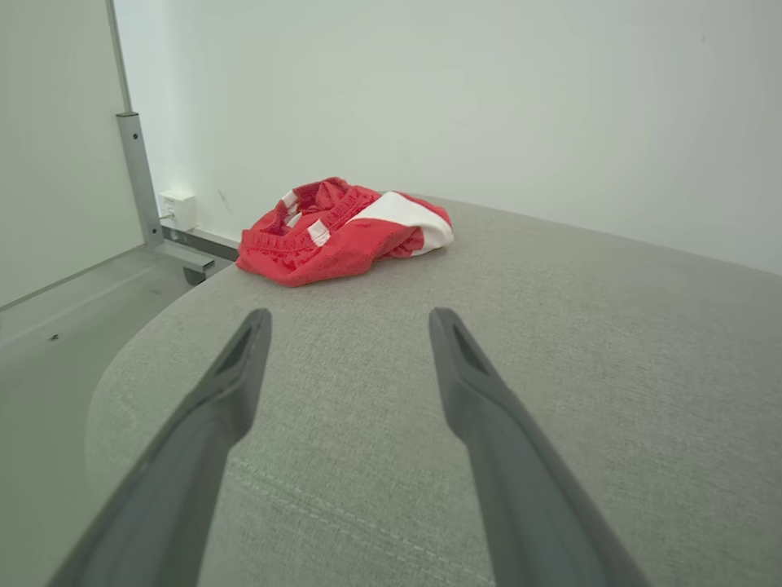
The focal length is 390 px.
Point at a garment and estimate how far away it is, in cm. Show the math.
Position in the image: (339, 214)
Edges: (239, 246), (440, 207)
Size in pixels = sqrt((440 - 239)**2 + (246 - 207)**2) = 205 px
Physical size ~ 19.7 cm
Depth = focal length * physical size / size in pixels = 390 * 19.7 / 205 = 37.5 cm
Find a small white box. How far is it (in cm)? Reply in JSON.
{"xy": [176, 202], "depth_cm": 101.0}
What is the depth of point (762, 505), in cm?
19.6
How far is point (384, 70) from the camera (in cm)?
69.8
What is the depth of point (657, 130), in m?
0.57
